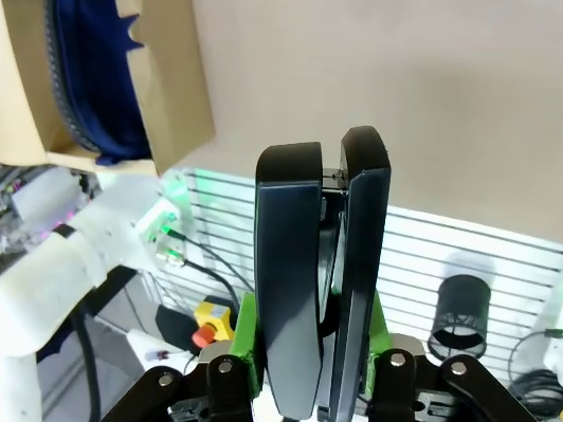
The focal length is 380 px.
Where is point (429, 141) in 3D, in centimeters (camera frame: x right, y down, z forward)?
(11.4, -5.4, 28.0)

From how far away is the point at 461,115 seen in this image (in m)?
0.257

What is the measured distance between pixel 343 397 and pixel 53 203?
8.020ft

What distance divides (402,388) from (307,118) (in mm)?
256

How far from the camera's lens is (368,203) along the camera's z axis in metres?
0.101

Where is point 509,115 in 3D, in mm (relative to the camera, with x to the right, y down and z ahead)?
(164, -70, 239)

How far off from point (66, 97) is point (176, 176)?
0.356 metres

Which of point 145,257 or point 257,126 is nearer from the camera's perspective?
point 257,126

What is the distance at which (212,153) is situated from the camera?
0.383m

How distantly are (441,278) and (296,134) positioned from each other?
0.330 metres

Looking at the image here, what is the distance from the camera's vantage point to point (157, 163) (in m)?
0.300

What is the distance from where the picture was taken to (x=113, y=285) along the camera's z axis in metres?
2.189

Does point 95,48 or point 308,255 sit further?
point 95,48

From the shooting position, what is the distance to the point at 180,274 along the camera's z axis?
794 mm

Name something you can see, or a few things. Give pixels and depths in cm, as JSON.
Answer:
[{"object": "box", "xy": [179, 75], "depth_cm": 30.2}, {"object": "stapler", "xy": [289, 235], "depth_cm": 10.5}]

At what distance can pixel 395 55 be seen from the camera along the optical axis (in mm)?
256

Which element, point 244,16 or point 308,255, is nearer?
point 308,255

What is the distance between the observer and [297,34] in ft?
0.913
